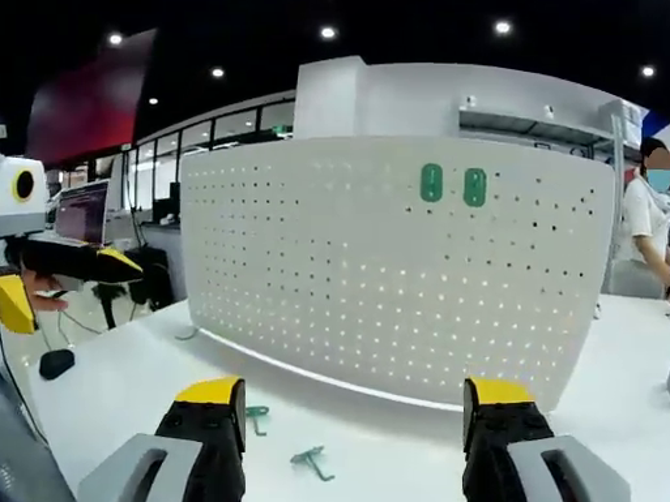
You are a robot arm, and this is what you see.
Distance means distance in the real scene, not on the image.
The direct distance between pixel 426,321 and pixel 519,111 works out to 281cm.
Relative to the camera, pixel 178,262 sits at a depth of 220cm.
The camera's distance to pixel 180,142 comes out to 458cm.
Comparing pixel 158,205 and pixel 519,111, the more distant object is pixel 158,205.
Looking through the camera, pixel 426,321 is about 33cm away.
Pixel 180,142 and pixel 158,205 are 291cm apart.
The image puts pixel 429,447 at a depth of 27cm.
